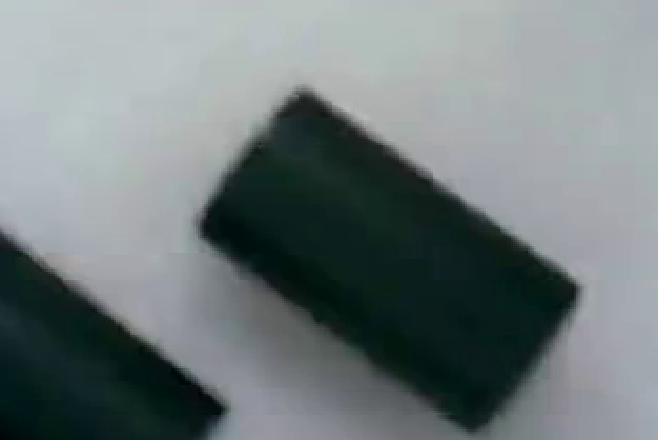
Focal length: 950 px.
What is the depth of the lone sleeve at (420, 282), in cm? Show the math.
Physical size ≈ 7.1 cm
Edges: (245, 153), (532, 365)
Size in pixels = √((532 − 245)² + (365 − 153)²) = 357 px
Distance = focal length × physical size / size in pixels = 950 × 7.1 / 357 = 18.9 cm
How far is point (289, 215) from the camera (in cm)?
18.7
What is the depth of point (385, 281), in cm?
18.9
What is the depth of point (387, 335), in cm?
19.3
